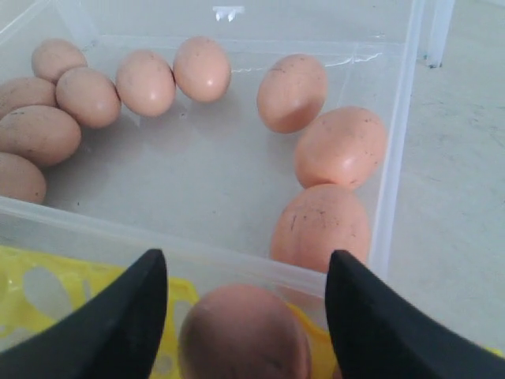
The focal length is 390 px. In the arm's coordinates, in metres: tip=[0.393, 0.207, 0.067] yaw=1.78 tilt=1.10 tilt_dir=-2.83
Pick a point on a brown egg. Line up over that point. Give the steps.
Brown egg: at (245, 335)
Spot straight below the gripper: (253, 288)
Error right in the picture ≈ -0.002 m
Error up in the picture ≈ -0.016 m
Picture right, in the arm's axes = (cos(yaw), sin(yaw)) = (cos(1.78), sin(1.78)) = (-0.208, 0.978)
Picture up, in the arm's axes = (-sin(yaw), cos(yaw)) = (-0.978, -0.208)
Move = error right × picture right + error up × picture up = -0.002 × (-0.208, 0.978) + (-0.016) × (-0.978, -0.208) = (0.016, 0.001) m
New position = tip + move = (0.393, 0.207) + (0.016, 0.001) = (0.409, 0.208) m
Distance to move = √(0.016² + 0.001²) = 0.016 m
Already lined up (within 0.02 m)? 0.016 < 0.02, so yes
